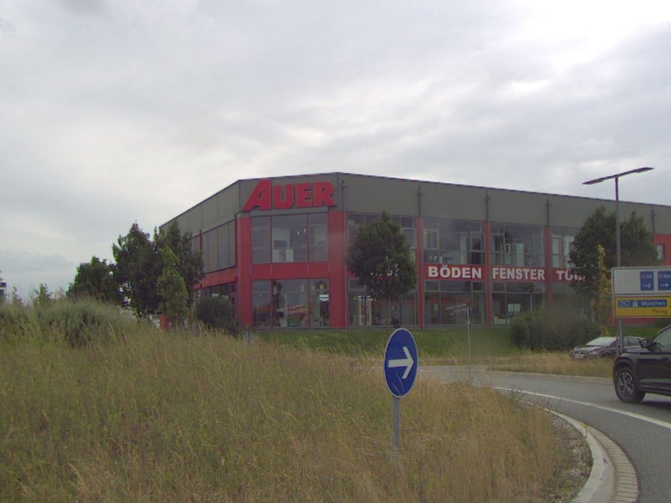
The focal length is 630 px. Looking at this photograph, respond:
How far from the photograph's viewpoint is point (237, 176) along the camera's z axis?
4635 cm

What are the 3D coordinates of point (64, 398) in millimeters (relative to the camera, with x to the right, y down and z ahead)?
(-2663, 1383, 5835)

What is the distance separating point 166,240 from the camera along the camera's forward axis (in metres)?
40.2

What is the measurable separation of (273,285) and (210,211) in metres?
9.49

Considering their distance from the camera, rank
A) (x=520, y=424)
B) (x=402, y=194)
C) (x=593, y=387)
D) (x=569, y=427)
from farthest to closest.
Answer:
(x=402, y=194) > (x=593, y=387) > (x=569, y=427) > (x=520, y=424)

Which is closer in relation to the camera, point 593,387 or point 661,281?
point 593,387

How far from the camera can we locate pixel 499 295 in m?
56.9

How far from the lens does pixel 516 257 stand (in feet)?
179

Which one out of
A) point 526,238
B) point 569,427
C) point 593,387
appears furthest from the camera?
point 526,238

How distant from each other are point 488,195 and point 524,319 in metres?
12.7

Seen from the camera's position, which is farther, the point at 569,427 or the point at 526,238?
the point at 526,238

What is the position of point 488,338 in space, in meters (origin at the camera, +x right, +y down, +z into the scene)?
(9.90, 5.53, 42.20)

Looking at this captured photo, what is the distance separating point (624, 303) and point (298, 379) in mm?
16145

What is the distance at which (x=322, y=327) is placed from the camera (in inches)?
1655

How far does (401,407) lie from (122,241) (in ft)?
140

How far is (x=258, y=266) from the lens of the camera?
45.6 meters

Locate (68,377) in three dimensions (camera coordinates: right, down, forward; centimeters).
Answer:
(-310, 140, 693)

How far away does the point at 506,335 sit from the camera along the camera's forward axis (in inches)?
1708

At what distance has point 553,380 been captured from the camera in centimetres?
1751

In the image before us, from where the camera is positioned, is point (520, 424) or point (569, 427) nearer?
point (520, 424)

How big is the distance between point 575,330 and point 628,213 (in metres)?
11.9

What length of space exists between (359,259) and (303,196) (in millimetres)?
9436

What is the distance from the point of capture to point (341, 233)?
4531 centimetres
